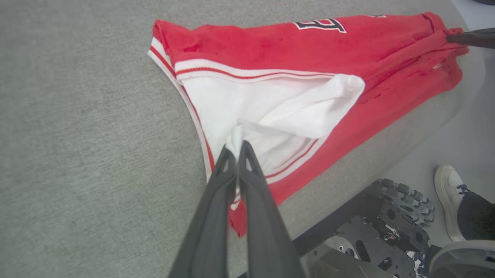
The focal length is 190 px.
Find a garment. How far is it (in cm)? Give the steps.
Location: (359, 46)
Edge pixels: (307, 21), (311, 179)
Apparent span = √((311 − 307)² + (179 − 21)²) = 158 px
Physical span ≈ 18.0 cm
Distance = focal length × physical span / apparent span = 190 × 18.0 / 158 = 21.6 cm
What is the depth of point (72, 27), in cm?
15.9
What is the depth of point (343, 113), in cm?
18.4
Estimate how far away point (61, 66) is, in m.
0.150
